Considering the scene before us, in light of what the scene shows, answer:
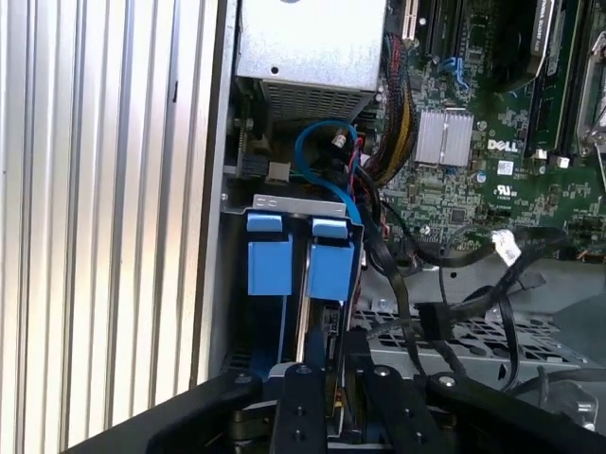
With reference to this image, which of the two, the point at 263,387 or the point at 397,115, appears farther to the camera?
the point at 397,115

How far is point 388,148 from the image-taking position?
239mm

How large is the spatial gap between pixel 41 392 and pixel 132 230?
0.587ft

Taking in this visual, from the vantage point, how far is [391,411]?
0.088 meters

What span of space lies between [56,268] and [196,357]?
0.241 m

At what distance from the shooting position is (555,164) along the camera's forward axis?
0.299 metres

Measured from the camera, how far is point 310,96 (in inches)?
7.16

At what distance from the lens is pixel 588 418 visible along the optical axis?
192mm

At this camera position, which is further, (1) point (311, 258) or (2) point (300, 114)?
(2) point (300, 114)

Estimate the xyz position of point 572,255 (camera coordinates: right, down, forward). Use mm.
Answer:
(229, 21, 316)

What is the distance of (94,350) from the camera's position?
34.7 centimetres

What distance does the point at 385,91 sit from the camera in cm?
24.0

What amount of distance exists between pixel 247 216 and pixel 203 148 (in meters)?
0.175

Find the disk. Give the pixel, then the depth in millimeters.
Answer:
(329, 274), 182 millimeters

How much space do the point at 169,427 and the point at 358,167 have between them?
0.598 feet

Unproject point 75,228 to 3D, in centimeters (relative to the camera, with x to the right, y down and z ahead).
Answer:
(-20.6, -0.3, 33.4)

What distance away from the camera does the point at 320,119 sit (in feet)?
0.750

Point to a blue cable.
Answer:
(299,151)

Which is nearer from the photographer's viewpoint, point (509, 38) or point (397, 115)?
point (397, 115)
